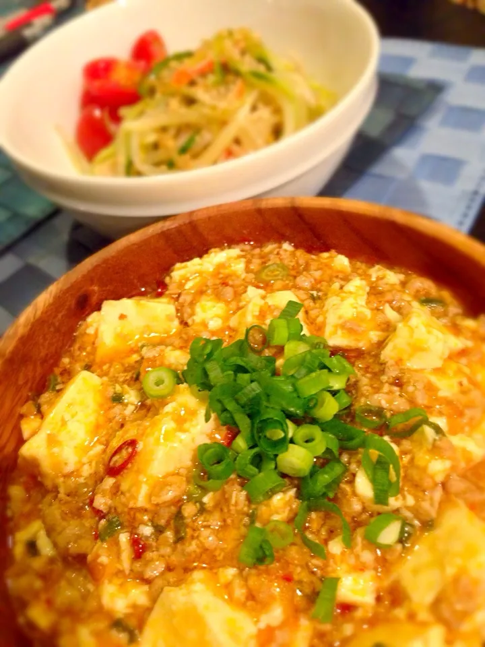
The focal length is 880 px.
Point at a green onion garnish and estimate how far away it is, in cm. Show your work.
Location: (389, 458)
Edges: (368, 434), (397, 494)
Span in the image = √((397 - 368)² + (494 - 434)²) = 67 px
Real span ≈ 1.7 cm
Depth = focal length · real span / span in the image = 880 · 1.7 / 67 = 22.3 cm
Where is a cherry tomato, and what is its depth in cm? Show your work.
Location: (111, 83)
Edges: (83, 90), (142, 75)
Span in the image = √((142 - 83)² + (90 - 75)²) = 61 px
Real span ≈ 2.7 cm
Depth = focal length · real span / span in the image = 880 · 2.7 / 61 = 39.0 cm
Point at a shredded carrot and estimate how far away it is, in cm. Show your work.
Location: (192, 72)
Edges: (172, 81), (213, 63)
Span in the image = √((213 - 172)² + (81 - 63)²) = 45 px
Real span ≈ 2.0 cm
Depth = focal length · real span / span in the image = 880 · 2.0 / 45 = 39.1 cm
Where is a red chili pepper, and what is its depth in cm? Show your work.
Location: (126, 461)
Edges: (108, 476), (135, 438)
Span in the image = √((135 - 108)² + (476 - 438)²) = 47 px
Real span ≈ 1.2 cm
Depth = focal length · real span / span in the image = 880 · 1.2 / 47 = 22.5 cm
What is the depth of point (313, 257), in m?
0.269
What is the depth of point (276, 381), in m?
0.230
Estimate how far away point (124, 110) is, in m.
0.382
